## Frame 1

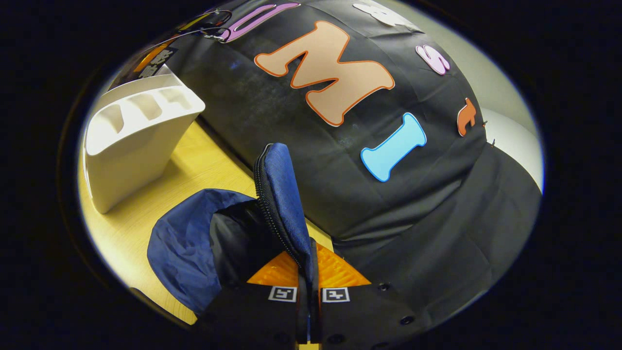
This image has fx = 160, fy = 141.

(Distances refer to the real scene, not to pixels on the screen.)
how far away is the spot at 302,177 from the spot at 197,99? around 43.6 centimeters
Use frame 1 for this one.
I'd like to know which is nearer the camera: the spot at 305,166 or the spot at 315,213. the spot at 305,166
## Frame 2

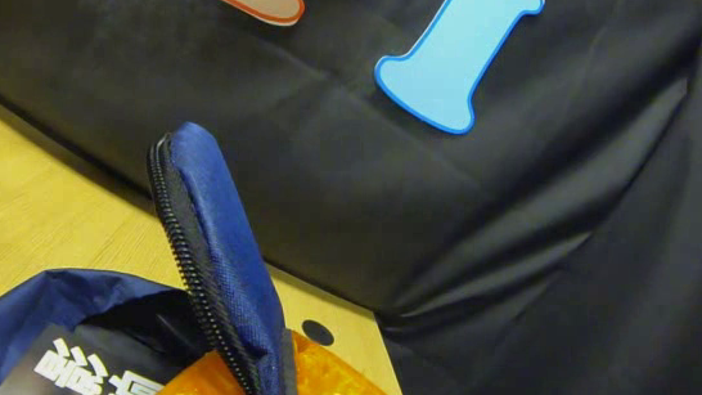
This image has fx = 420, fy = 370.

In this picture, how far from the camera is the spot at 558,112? around 58.8 centimeters
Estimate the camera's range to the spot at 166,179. around 10.2 centimeters
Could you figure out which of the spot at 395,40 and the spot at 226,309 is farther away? the spot at 395,40
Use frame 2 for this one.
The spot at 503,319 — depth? around 74.7 centimeters
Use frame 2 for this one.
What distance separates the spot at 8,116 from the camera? around 46.9 centimeters
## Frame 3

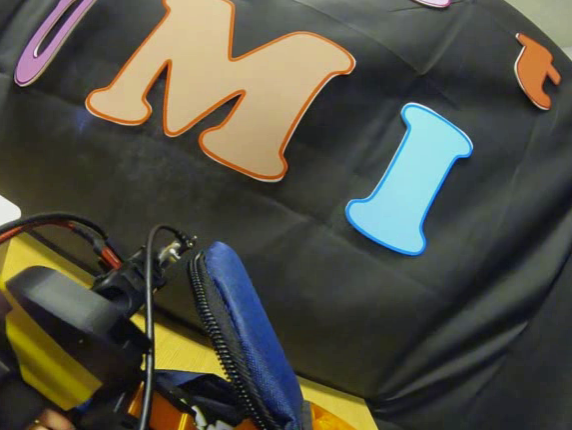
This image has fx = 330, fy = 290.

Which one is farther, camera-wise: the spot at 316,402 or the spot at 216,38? the spot at 316,402
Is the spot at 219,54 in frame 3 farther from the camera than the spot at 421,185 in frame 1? no
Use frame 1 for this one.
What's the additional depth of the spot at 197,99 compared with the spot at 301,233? around 9.3 centimeters
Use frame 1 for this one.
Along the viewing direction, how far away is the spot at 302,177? around 55.3 centimeters
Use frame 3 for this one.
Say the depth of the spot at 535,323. around 53.9 centimeters
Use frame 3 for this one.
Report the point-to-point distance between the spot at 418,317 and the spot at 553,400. around 42.4 centimeters
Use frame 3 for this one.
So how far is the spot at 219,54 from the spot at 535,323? around 90.2 centimeters
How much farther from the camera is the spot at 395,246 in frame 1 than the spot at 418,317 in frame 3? 9.6 centimeters
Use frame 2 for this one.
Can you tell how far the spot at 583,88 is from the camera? around 57.9 centimeters
